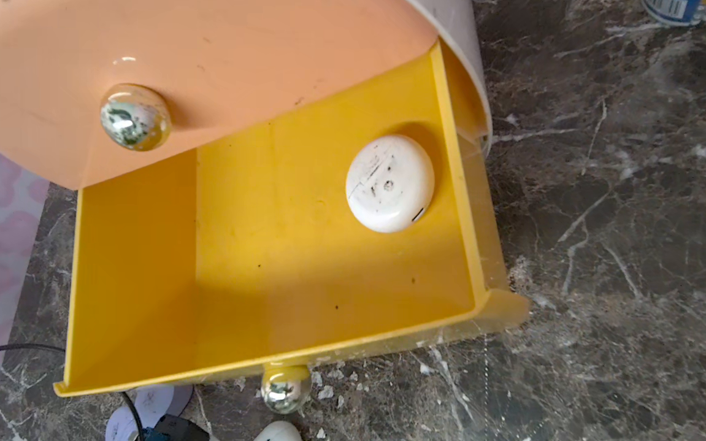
Camera-to-spot at pixel x=662, y=180 range?
=> about 24.5 cm
Need depth of the spot at pixel x=117, y=206 from the camera.
=> about 26.6 cm
What's the depth to the spot at pixel x=694, y=340?
=> about 21.9 cm
Measure the straight-line distance from the spot at pixel x=662, y=180 to the spot at pixel x=694, y=340.
=> about 9.5 cm
How far back from the lens is the spot at pixel x=137, y=103?
=> about 16.3 cm
What's the range from the camera to the spot at pixel x=554, y=178?
=> about 28.2 cm
